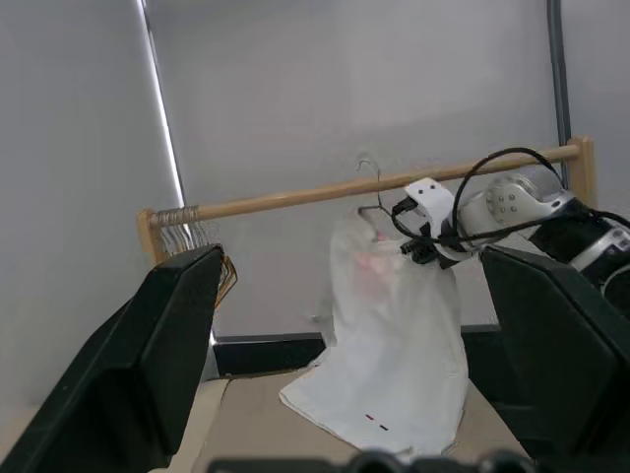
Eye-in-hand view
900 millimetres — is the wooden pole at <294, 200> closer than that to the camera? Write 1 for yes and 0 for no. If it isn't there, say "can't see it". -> 1
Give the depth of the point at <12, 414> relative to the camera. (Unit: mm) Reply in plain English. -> The camera sees the point at <12, 414> at a depth of 679 millimetres.
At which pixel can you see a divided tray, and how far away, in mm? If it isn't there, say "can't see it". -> can't see it
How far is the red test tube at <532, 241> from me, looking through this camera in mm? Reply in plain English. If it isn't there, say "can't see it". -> can't see it
